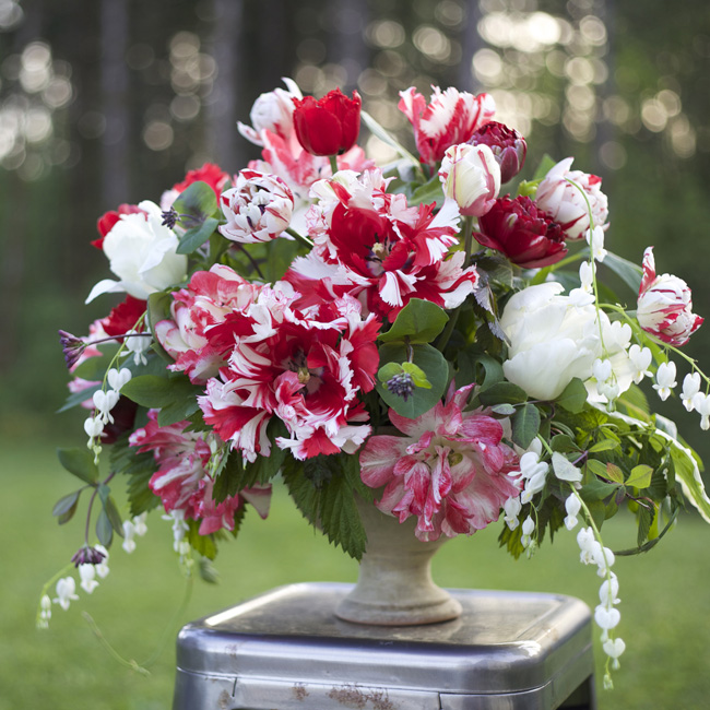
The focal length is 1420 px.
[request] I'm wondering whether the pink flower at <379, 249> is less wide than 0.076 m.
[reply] no
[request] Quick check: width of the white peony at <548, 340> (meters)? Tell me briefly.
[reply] I'd say 0.086 m.
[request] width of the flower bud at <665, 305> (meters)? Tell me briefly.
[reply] Probably around 0.044 m.
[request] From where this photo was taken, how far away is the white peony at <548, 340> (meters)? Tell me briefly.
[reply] About 1.055 m from the camera.
